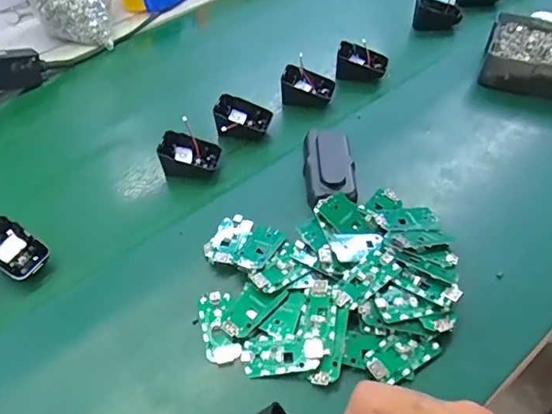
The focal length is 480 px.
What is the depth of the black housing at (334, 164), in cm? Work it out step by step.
Endpoints: (312, 129), (312, 208)
Real size ≈ 8.6 cm
Apparent size = 208 − 129 = 79 px
Depth = focal length × real size / apparent size = 480 × 8.6 / 79 = 52.3 cm
